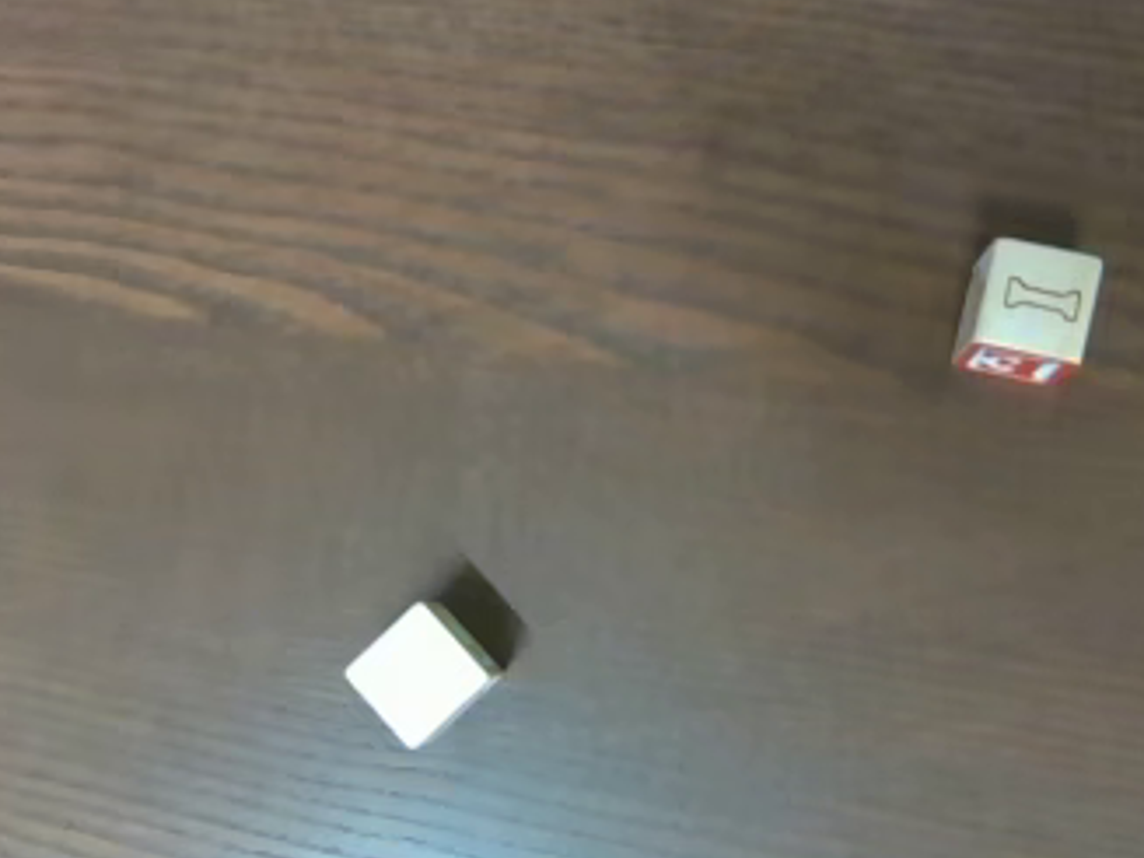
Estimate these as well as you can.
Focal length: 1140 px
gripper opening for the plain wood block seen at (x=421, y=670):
1.3 in
